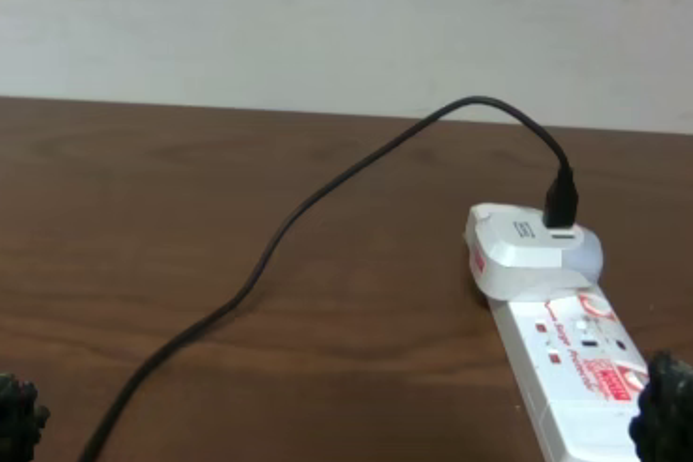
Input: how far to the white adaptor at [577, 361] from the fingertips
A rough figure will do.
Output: 250 millimeters
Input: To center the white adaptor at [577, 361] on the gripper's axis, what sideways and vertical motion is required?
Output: right: 128 millimeters and down: 128 millimeters
